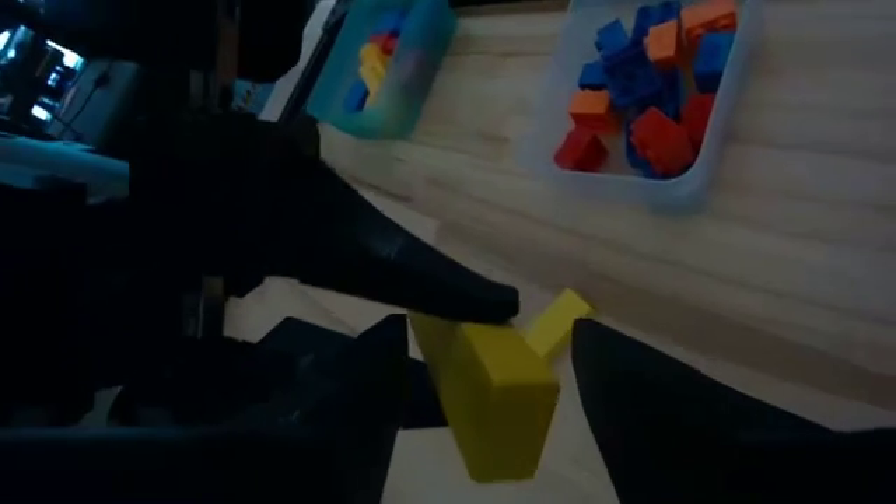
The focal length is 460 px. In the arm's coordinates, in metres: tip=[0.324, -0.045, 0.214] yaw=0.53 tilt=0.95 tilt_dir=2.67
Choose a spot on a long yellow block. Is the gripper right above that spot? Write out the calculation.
Long yellow block: at (489, 389)
Where the gripper would land: (497, 332)
Offset right in the picture ≈ 0.005 m
Offset up in the picture ≈ -0.016 m
Picture right, in the arm's axes = (cos(yaw), sin(yaw)) = (cos(0.53), sin(0.53)) = (0.863, 0.506)
Picture up, in the arm's axes = (-sin(yaw), cos(yaw)) = (-0.506, 0.863)
Move = offset right × picture right + offset up × picture up = 0.005 × (0.863, 0.506) + (-0.016) × (-0.506, 0.863) = (0.012, -0.011) m
Target = tip + move = (0.324, -0.045) + (0.012, -0.011) = (0.336, -0.056) m
Length of the move = √(0.012² + (-0.011)²) = 0.016 m
Lined up (within 0.02 m)? 0.016 < 0.02, so yes
